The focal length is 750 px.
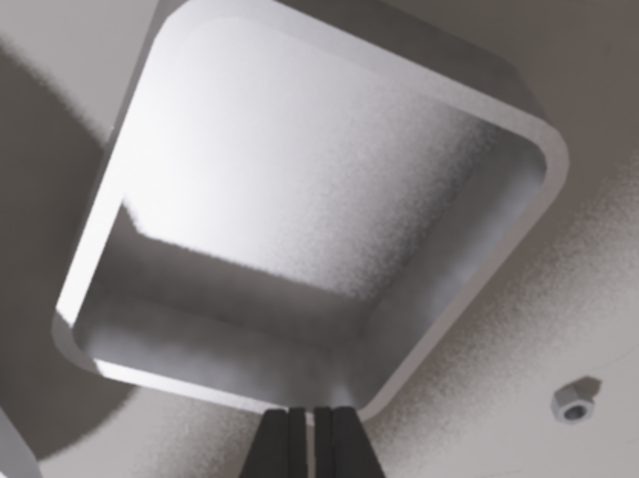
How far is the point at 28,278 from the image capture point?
21.3 cm

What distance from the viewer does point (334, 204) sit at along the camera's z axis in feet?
0.669

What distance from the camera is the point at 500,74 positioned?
0.173 m

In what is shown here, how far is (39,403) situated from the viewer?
0.247 m

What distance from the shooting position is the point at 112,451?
26.6cm

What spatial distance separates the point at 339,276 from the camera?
0.723 ft

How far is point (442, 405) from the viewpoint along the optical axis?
0.267 m

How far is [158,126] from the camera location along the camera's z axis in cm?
18.4
